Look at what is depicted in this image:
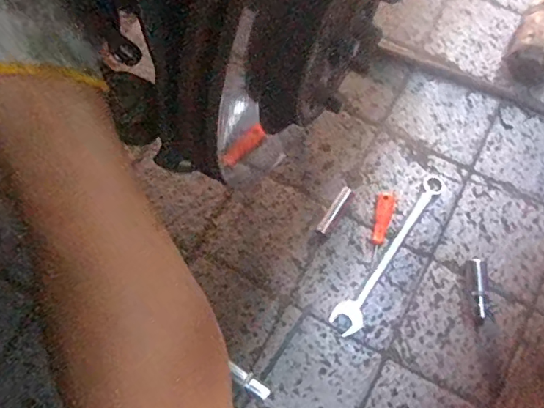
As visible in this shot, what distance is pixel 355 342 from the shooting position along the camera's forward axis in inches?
26.33

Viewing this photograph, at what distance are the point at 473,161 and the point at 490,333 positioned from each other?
0.259m

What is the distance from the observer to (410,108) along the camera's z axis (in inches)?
30.30

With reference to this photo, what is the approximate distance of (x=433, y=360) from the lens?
652mm

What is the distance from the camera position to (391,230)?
2.325ft

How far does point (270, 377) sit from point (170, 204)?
28.9 cm

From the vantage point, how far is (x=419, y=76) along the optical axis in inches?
30.92

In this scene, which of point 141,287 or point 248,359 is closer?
point 141,287

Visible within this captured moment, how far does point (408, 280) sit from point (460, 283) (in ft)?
0.244

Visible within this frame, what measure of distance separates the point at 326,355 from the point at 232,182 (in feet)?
0.948

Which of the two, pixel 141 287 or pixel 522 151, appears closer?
pixel 141 287

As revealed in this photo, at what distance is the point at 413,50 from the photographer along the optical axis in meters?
0.803

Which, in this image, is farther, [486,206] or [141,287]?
[486,206]

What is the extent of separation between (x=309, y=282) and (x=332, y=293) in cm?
3.7

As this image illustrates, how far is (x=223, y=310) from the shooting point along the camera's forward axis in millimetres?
703

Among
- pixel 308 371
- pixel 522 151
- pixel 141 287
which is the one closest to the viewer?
pixel 141 287

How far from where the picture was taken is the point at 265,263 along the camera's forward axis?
71.4 cm

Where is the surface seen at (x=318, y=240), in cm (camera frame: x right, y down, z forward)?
(6.9, 5.4, 71.5)

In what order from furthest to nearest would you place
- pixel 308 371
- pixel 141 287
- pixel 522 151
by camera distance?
pixel 522 151
pixel 308 371
pixel 141 287

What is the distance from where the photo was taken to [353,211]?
0.725 m

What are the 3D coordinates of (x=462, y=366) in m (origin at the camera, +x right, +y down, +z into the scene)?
(0.259, 0.222, 0.646)

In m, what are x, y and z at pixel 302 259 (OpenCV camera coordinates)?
(0.045, 0.081, 0.708)

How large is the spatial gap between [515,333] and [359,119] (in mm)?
392
